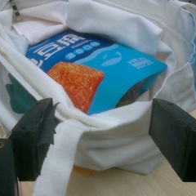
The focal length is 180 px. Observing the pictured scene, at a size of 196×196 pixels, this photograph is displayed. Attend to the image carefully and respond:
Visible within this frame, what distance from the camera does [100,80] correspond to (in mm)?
196

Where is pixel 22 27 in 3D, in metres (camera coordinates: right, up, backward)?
(-0.126, 0.118, -0.288)

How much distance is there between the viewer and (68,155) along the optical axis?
0.408 feet

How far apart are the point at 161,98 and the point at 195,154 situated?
0.297 ft

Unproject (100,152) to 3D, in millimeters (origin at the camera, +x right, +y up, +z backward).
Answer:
(2, -49, -162)

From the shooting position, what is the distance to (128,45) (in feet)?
0.857

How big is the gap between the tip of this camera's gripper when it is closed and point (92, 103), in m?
0.075

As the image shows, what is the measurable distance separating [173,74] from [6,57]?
186mm

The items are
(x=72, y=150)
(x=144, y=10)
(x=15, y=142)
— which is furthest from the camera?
(x=144, y=10)

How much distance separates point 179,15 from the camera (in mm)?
222

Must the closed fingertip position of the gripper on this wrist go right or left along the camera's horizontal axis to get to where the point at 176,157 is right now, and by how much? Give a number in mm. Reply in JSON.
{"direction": "right", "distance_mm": 34}

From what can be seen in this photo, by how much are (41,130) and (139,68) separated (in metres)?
0.162

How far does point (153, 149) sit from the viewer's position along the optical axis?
7.77 inches

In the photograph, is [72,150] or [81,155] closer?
[72,150]

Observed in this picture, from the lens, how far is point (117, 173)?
22.5 centimetres

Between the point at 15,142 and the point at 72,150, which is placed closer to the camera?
the point at 15,142

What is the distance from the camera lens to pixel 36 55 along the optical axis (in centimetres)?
25.5

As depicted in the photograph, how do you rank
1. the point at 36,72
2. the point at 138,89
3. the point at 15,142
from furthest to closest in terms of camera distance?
1. the point at 138,89
2. the point at 36,72
3. the point at 15,142

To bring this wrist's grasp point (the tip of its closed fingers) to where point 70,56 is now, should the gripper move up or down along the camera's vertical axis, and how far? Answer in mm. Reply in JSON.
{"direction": "up", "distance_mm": 62}

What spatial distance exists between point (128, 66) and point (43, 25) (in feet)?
0.603

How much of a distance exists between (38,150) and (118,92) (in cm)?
12.4

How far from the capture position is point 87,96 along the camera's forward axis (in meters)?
0.192

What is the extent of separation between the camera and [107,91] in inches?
7.34

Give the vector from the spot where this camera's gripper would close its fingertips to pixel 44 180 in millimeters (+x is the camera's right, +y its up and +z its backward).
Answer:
(-38, -51, -7)

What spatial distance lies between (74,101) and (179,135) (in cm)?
13.4

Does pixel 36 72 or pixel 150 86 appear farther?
pixel 150 86

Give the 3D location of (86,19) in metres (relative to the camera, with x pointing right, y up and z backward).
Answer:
(-0.019, 0.123, -0.275)
